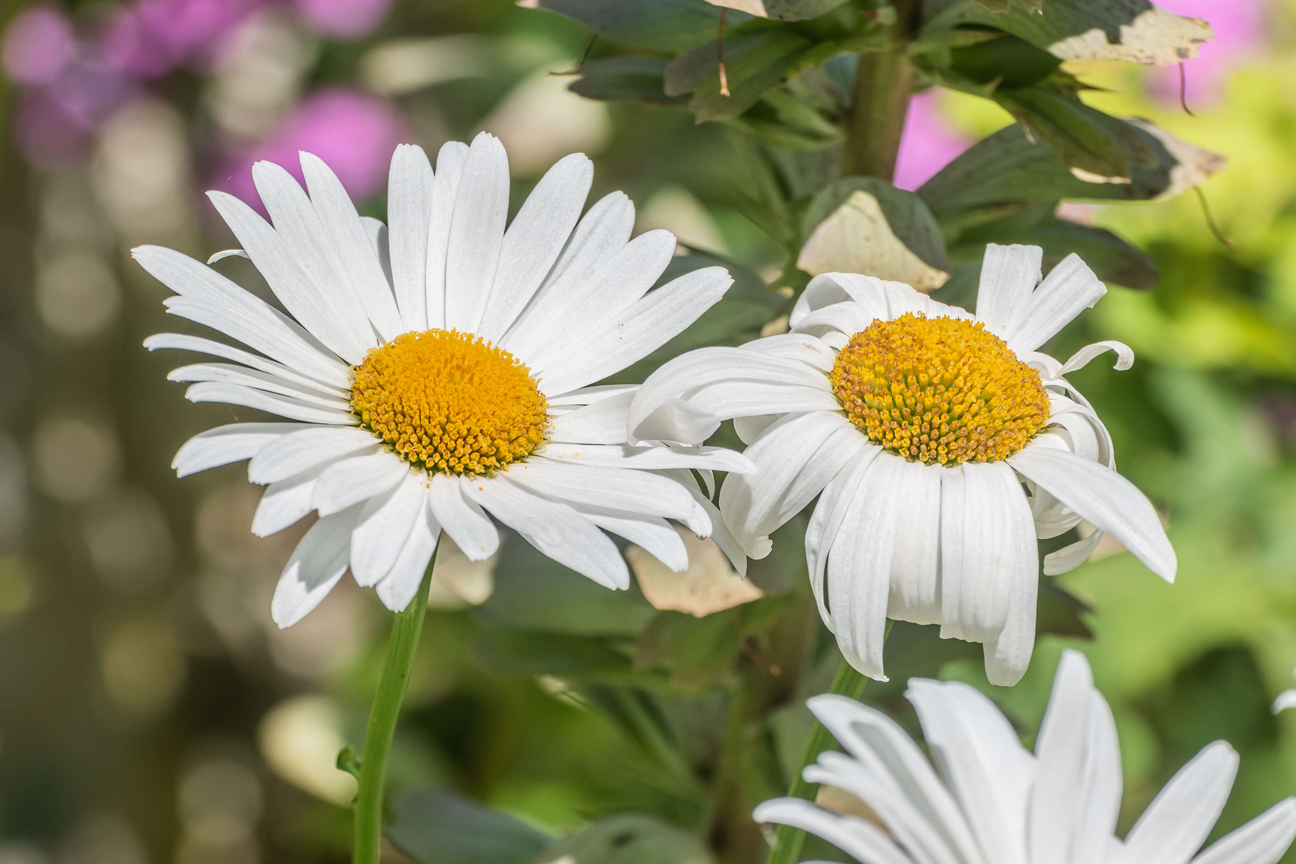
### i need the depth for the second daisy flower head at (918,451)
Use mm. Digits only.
186

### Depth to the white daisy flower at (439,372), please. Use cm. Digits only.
19.6

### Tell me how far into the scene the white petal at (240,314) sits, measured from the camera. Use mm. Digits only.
191

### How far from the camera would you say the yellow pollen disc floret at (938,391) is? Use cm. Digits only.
18.7

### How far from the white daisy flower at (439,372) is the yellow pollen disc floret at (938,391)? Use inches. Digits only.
2.3

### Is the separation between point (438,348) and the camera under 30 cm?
Yes

